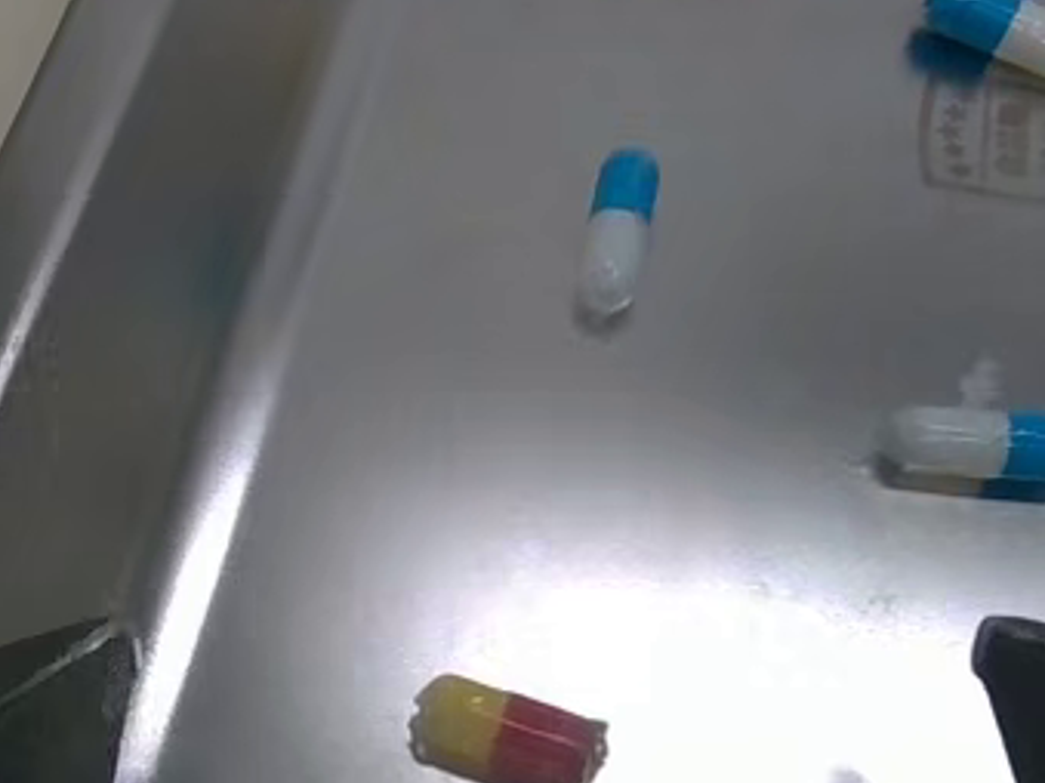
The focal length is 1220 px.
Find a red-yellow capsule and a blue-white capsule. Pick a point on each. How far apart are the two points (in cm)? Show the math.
Red-yellow capsule: at (513, 741), depth: about 12.1 cm
Blue-white capsule: at (614, 226), depth: about 14.6 cm
Gap in the image plane: about 5.9 cm
Depth gap = 14.6 - 12.1 = 2.5 cm
Distance = sqrt(gap in the image plane^2 + depth gap^2) = sqrt(5.9^2 + 2.5^2) = 6.4 cm
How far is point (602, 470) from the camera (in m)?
0.14
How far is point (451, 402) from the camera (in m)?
0.14
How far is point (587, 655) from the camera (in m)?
0.13
